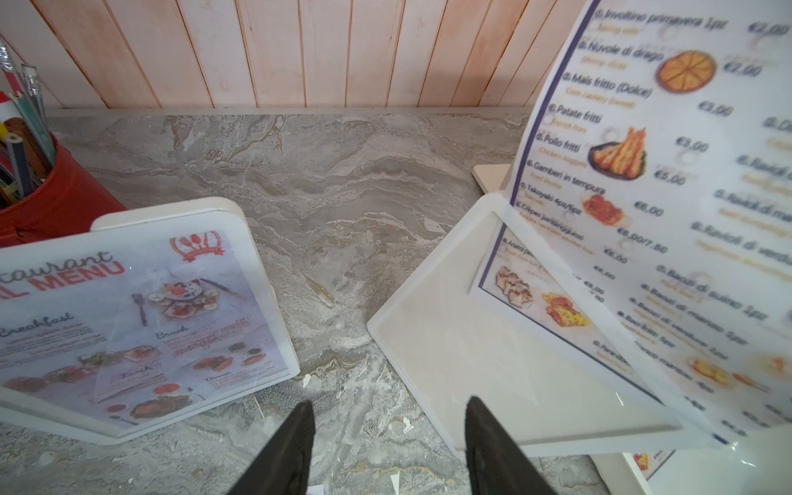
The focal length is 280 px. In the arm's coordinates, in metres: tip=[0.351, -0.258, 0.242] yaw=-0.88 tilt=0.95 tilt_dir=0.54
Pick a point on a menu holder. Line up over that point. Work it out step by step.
Menu holder: at (128, 334)
Where the gripper would land: (345, 405)
Error right in the picture ≈ -0.135 m
Error up in the picture ≈ 0.035 m
Picture right, in the arm's axes = (cos(yaw), sin(yaw)) = (cos(-0.88), sin(-0.88)) = (0.637, -0.771)
Picture up, in the arm's axes = (-sin(yaw), cos(yaw)) = (0.771, 0.637)
Move = error right × picture right + error up × picture up = -0.135 × (0.637, -0.771) + 0.035 × (0.771, 0.637) = (-0.059, 0.126) m
Target = tip + move = (0.351, -0.258) + (-0.059, 0.126) = (0.292, -0.132) m
Distance to move = √((-0.059)² + 0.126²) = 0.139 m
Lined up to begin with (within 0.02 m)? 0.139 ≥ 0.02, so no
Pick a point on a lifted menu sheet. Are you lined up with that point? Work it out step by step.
Lifted menu sheet: at (665, 171)
Where the gripper would land: (345, 405)
Error right in the picture ≈ 0.105 m
Error up in the picture ≈ 0.080 m
Picture right, in the arm's axes = (cos(yaw), sin(yaw)) = (cos(-0.88), sin(-0.88)) = (0.637, -0.771)
Picture up, in the arm's axes = (-sin(yaw), cos(yaw)) = (0.771, 0.637)
Move = error right × picture right + error up × picture up = 0.105 × (0.637, -0.771) + 0.080 × (0.771, 0.637) = (0.129, -0.030) m
Target = tip + move = (0.351, -0.258) + (0.129, -0.030) = (0.480, -0.288) m
Distance to move = √(0.129² + (-0.030)²) = 0.132 m
Lined up (within 0.02 m)? 0.132 ≥ 0.02, so no
